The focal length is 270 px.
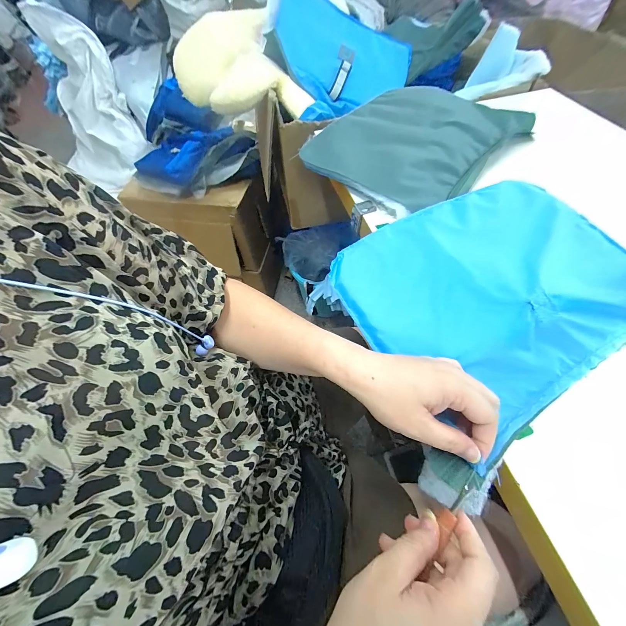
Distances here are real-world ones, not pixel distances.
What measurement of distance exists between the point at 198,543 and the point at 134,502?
4.7cm

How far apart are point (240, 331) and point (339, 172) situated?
285mm

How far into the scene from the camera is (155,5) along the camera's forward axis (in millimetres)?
1526

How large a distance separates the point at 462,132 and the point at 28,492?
25.07 inches

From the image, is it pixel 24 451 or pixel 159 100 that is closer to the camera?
pixel 24 451

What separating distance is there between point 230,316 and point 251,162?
2.316 ft

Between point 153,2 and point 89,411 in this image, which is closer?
point 89,411

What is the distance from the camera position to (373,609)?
0.152 metres

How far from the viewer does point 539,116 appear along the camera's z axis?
47.6 cm

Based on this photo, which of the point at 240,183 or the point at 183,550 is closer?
the point at 183,550

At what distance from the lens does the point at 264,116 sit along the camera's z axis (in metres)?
0.594

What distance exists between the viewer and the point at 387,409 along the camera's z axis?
0.208 meters

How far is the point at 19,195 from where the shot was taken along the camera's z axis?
6.51 inches

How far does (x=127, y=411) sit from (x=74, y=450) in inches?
1.11

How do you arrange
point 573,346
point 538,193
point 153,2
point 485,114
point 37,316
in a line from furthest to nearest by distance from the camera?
point 153,2, point 485,114, point 538,193, point 573,346, point 37,316

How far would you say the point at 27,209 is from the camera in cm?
16.8

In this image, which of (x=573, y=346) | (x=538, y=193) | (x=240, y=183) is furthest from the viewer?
(x=240, y=183)

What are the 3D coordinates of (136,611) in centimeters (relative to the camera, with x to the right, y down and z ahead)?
(-8.9, 15.1, 13.8)

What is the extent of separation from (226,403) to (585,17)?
2.491 metres

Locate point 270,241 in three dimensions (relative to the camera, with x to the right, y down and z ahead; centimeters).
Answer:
(-16.0, -26.9, 102.9)

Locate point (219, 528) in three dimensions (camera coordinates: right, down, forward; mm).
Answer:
(-62, 143, 180)

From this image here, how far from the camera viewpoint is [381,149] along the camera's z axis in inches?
17.21

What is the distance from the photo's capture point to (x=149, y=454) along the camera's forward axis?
17.8 centimetres
